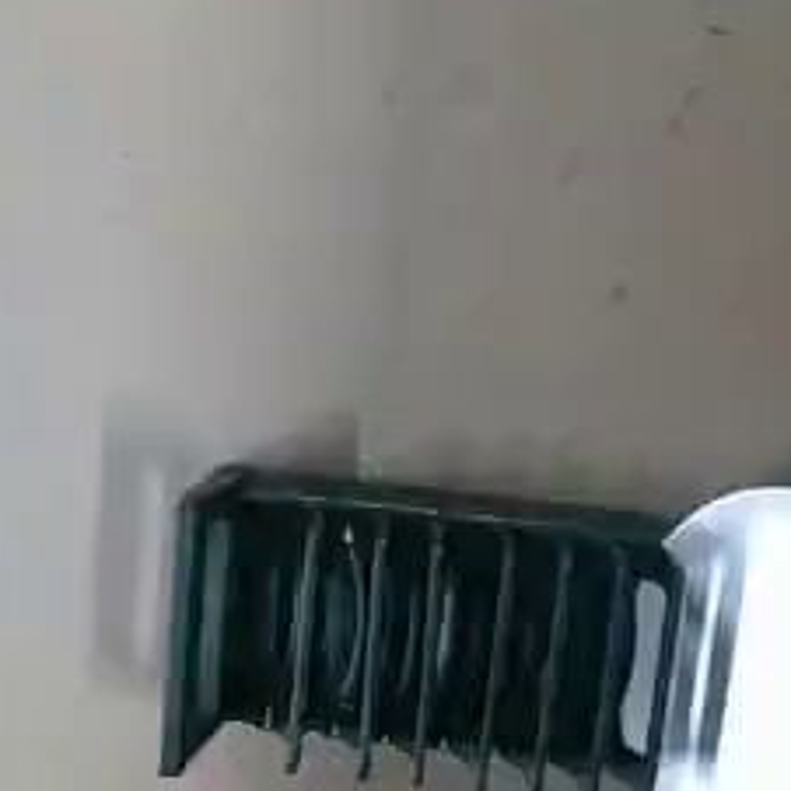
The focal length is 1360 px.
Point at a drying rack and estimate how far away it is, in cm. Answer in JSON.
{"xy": [421, 635], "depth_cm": 59.4}
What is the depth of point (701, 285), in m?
0.597
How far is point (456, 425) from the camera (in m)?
0.610
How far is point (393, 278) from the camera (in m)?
0.599
